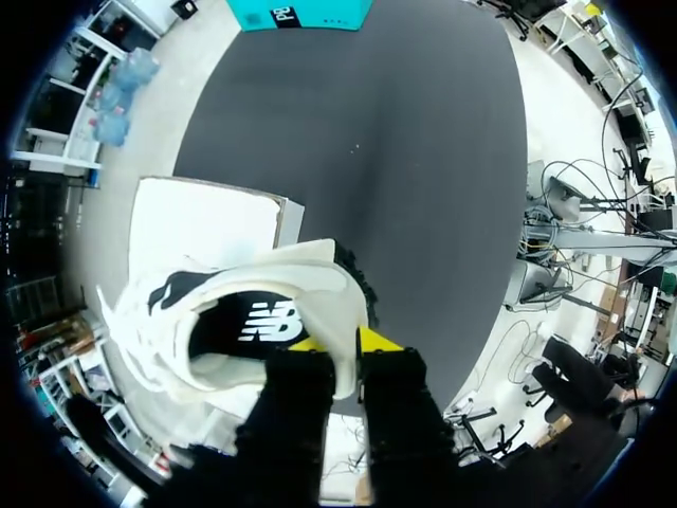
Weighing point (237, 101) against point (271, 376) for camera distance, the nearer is point (271, 376).
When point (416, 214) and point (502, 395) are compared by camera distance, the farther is point (502, 395).
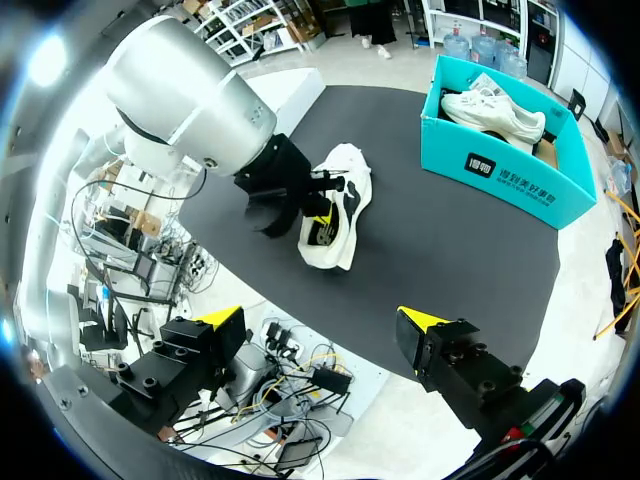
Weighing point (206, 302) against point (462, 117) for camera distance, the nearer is point (462, 117).
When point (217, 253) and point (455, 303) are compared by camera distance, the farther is point (217, 253).
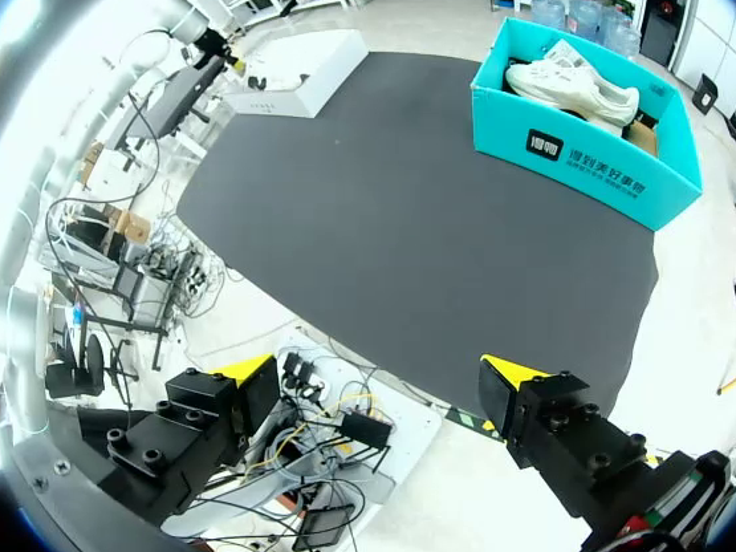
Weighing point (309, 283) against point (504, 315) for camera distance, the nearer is point (504, 315).
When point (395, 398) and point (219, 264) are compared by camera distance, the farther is point (219, 264).
